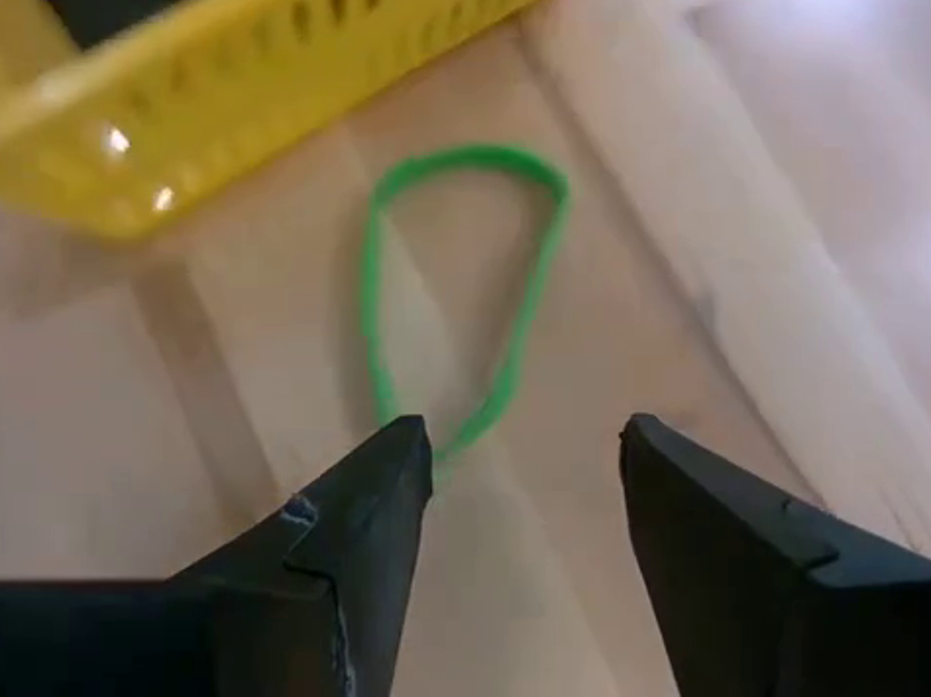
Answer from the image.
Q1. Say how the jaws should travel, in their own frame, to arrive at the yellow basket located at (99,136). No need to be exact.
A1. The move that takes the tool tip to the yellow basket, in its own frame, is 7cm to the left, 5cm up and 0cm forward.

